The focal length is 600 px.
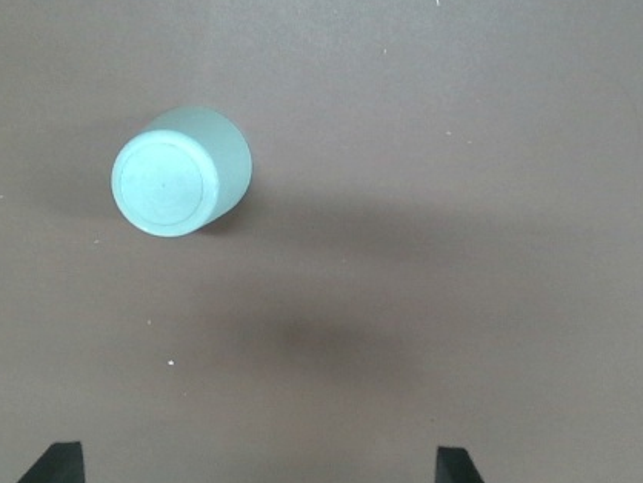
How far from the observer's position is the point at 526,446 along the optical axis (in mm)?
436

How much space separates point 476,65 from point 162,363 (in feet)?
0.960

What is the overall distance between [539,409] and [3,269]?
0.391m

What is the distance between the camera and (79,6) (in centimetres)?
36.3

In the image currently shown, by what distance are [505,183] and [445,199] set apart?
1.55 inches

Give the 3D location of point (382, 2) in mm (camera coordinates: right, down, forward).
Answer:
(37, -145, 361)

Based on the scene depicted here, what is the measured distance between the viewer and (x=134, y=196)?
30.6 centimetres

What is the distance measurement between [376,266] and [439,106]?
0.111 m

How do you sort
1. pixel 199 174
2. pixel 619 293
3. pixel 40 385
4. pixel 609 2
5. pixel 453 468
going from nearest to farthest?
pixel 453 468 → pixel 199 174 → pixel 609 2 → pixel 619 293 → pixel 40 385

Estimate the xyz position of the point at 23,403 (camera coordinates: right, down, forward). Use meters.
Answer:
(-0.222, 0.121, 0.435)

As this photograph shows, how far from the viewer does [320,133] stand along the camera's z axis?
381mm

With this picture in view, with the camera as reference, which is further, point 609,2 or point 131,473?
point 131,473

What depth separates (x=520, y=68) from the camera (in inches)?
14.52

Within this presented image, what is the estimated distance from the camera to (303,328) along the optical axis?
1.362 feet

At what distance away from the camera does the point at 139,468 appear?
0.447m

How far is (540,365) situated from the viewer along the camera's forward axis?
419mm

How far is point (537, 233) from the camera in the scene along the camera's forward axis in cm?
39.5

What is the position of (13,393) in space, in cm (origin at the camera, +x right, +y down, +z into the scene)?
(-22.9, 11.3, 43.3)

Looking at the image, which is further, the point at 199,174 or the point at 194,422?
the point at 194,422

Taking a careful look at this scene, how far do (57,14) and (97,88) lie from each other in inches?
1.96

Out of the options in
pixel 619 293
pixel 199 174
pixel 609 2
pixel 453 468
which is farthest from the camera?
pixel 619 293

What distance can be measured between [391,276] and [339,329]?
0.053m
